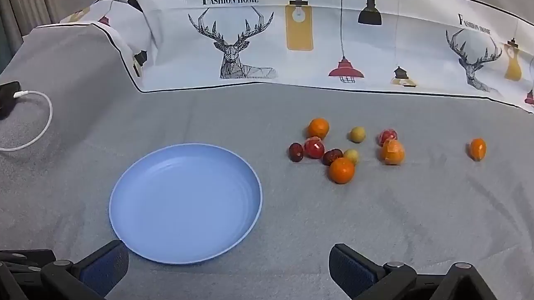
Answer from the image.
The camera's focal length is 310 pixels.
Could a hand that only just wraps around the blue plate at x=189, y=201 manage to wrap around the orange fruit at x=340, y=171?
yes
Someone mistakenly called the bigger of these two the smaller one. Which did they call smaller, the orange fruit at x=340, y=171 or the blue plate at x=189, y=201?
the blue plate
